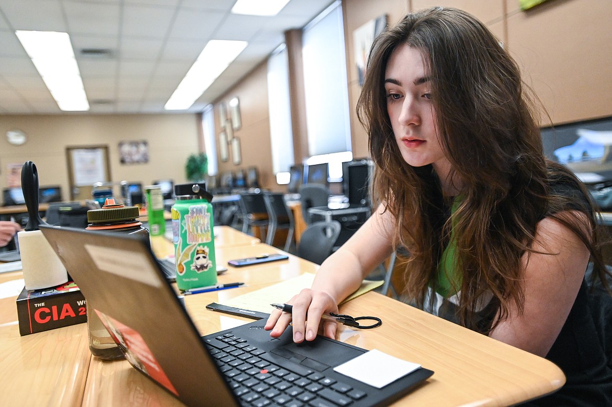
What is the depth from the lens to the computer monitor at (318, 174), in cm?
515.2
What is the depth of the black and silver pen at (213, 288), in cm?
112.9
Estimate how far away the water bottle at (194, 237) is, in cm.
108.2
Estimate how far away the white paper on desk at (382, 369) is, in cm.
56.0
